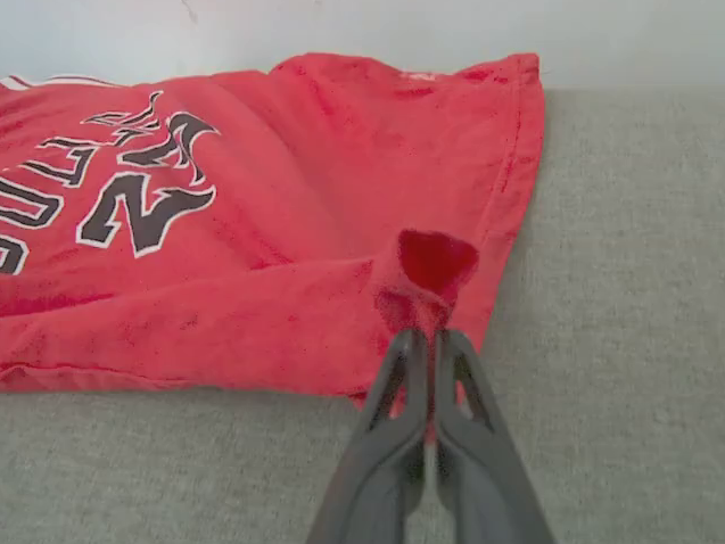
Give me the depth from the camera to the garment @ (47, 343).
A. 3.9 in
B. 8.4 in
B
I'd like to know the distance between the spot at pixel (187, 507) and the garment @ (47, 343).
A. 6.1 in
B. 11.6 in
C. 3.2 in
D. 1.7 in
C
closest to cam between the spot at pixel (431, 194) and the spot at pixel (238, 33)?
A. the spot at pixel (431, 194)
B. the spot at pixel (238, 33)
A
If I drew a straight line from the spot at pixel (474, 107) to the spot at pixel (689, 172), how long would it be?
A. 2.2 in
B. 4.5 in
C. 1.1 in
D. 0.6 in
B
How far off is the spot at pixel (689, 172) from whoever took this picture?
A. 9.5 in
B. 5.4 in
A
